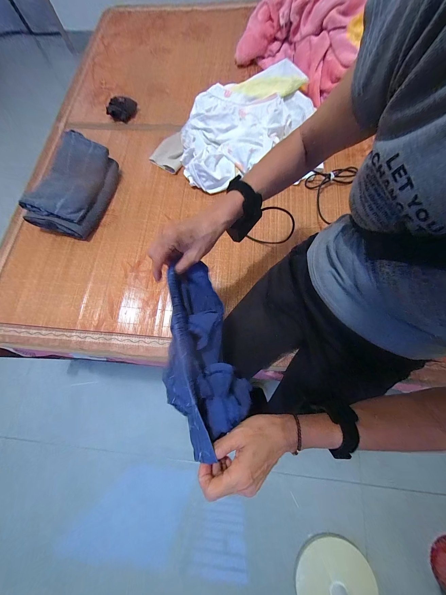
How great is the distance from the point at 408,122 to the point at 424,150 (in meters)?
0.034

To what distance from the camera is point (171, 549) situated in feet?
4.160

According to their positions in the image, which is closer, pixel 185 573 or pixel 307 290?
pixel 307 290

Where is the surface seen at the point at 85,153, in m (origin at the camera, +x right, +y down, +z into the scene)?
(-0.372, -0.390, 0.581)

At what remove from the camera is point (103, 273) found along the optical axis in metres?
0.567

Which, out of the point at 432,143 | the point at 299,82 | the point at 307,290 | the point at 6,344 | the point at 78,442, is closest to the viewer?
the point at 432,143

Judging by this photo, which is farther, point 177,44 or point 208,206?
point 177,44

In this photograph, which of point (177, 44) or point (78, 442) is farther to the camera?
point (78, 442)

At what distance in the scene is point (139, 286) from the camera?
1.816 ft

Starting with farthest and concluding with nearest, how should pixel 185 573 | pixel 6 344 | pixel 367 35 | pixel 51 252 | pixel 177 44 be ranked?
1. pixel 185 573
2. pixel 177 44
3. pixel 51 252
4. pixel 6 344
5. pixel 367 35

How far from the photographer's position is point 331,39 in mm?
669

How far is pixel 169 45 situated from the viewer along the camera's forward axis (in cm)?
85.1

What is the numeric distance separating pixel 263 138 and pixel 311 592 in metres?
1.582

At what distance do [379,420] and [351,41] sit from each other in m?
0.994

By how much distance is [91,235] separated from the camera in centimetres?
59.1

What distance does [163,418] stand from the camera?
110.0 centimetres

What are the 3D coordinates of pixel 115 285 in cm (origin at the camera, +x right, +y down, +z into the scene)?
(-28.0, -3.2, 55.7)

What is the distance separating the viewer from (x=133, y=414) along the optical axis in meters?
1.101

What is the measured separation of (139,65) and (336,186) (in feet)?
2.959

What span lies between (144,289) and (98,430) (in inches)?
37.06

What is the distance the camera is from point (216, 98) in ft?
2.107

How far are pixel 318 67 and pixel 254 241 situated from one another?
0.624m

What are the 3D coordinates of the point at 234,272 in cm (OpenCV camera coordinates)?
(3.1, -6.4, 56.0)
